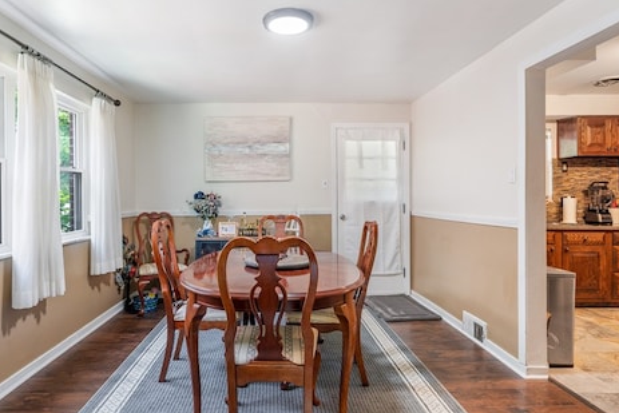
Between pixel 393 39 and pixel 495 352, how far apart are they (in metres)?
2.39

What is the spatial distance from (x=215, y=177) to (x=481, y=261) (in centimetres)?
290

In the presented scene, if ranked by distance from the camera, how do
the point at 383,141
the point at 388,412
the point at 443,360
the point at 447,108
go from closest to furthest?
1. the point at 388,412
2. the point at 443,360
3. the point at 447,108
4. the point at 383,141

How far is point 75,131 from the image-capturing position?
318 centimetres

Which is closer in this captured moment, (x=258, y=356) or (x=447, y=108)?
(x=258, y=356)

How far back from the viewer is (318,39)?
265cm

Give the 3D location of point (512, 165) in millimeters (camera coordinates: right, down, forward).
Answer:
(1391, -292, 2733)

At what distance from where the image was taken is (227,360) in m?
1.62

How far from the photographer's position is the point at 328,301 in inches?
69.7

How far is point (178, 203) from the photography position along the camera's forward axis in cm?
440

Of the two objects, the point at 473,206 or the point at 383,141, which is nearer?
the point at 473,206

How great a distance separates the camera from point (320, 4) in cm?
215

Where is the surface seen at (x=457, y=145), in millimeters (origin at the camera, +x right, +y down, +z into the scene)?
(1335, -567, 3554)

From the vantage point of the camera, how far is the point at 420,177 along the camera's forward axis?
14.6 feet

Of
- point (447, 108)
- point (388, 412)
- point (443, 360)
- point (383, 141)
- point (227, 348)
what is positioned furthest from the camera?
point (383, 141)

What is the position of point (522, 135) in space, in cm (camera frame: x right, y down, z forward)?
(140, -48, 263)

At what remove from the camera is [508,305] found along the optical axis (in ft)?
9.22

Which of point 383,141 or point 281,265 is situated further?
point 383,141

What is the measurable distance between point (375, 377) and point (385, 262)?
2221 mm

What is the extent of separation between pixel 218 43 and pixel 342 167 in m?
2.31

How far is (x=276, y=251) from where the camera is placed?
1519 mm

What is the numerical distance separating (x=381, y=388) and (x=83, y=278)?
249cm

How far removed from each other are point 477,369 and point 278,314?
68.5 inches
